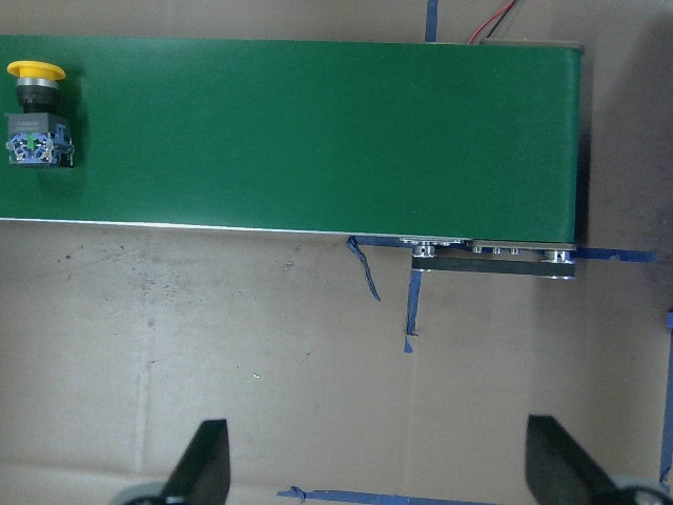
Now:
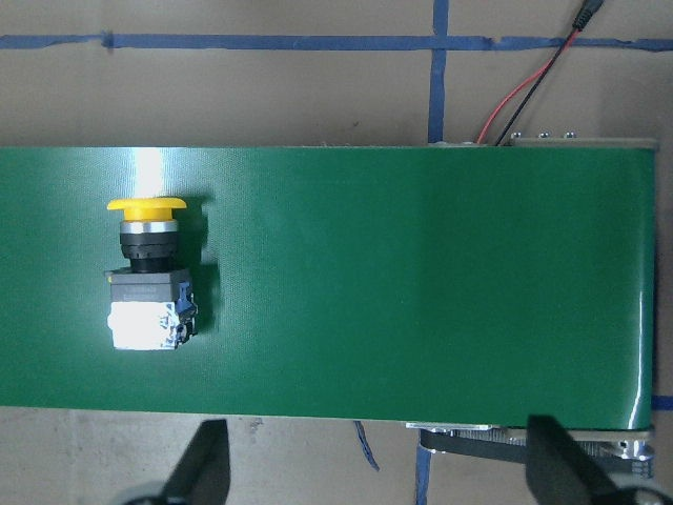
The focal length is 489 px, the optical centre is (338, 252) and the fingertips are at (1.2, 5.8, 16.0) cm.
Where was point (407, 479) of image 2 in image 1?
[401, 308]
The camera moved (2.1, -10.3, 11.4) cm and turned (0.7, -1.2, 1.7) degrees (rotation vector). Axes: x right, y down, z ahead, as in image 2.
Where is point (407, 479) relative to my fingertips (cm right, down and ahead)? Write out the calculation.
Match in image 1: (401, 308)
Lens distortion: small
Without the rotation = (401, 308) rotated by (-0.7, 1.2, -1.7) degrees = (413, 312)
Shift in y = 312 - 479 = -167 px
Pixels from centre = 312 - 252 = 60 px
Depth = (focal length · move down - pixels from centre · move ahead) / shift = (489 · (-10.3) - 60 · 11.4) / (-167) = (-5036.7 - 684) / (-167) = -5720.7 / (-167) = 34.3 cm
Right of the camera = (x - centre x) · depth / focal length = (407 - 338) · 34.3 / 489 = 4.8 cm
Down from the camera = (y - centre y) · depth / focal length = (479 - 252) · 34.3 / 489 = 15.9 cm
Offset = (right, down, depth) - fingertips = (4.8, 15.9, 34.3) - (1.2, 5.8, 16.0) = (3.6, 10.1, 18.3) cm
Between the fingers? no
